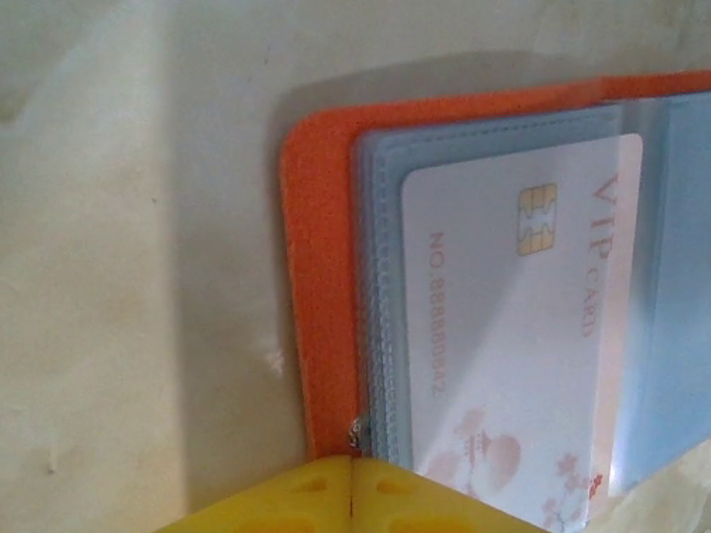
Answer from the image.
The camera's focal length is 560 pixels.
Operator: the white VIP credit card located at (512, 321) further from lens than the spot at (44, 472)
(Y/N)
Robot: Y.
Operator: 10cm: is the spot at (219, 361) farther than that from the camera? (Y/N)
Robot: N.
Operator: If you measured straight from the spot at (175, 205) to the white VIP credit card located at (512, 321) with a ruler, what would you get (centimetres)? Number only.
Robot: 5.8
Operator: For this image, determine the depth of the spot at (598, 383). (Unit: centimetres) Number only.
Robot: 11.4
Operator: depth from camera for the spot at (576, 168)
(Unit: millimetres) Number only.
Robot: 95
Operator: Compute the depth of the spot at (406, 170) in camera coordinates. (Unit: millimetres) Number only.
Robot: 78
